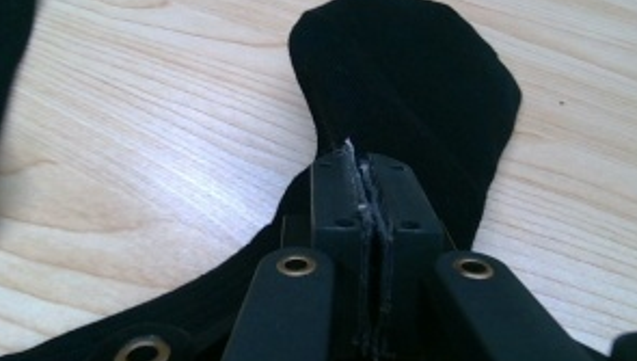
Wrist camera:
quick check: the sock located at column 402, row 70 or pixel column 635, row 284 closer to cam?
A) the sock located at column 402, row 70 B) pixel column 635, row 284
B) pixel column 635, row 284
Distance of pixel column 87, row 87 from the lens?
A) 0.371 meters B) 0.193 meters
B) 0.193 meters
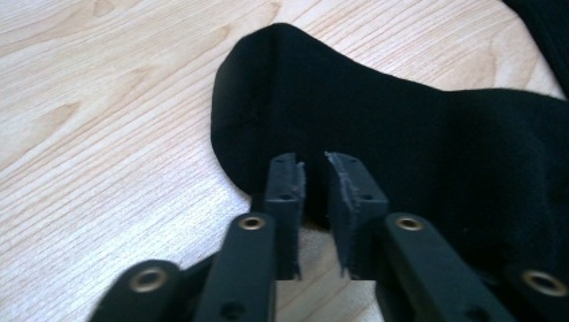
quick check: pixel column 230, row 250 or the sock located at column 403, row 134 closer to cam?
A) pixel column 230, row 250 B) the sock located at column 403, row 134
A) pixel column 230, row 250
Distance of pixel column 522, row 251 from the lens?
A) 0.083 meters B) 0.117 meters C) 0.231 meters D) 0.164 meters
A) 0.083 meters
